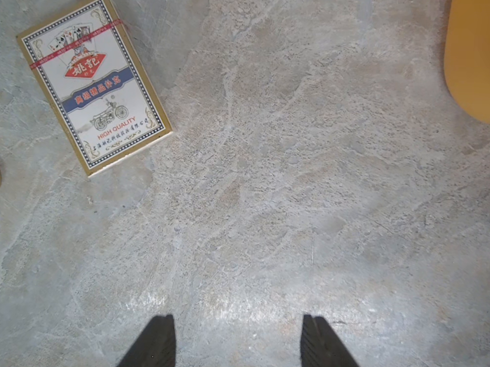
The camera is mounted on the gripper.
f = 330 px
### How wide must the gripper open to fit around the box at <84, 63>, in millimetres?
About 56 mm across.

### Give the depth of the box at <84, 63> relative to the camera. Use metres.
About 0.192 m from the camera.

